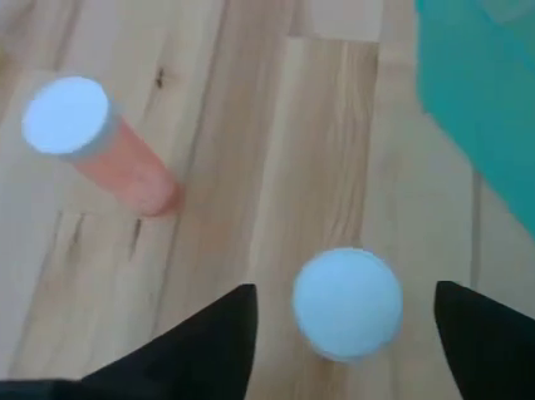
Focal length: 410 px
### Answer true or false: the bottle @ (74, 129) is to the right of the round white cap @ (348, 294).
false

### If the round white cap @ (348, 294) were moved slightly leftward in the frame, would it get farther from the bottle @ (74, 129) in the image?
no

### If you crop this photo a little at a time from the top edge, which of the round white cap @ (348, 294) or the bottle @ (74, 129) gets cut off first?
the bottle

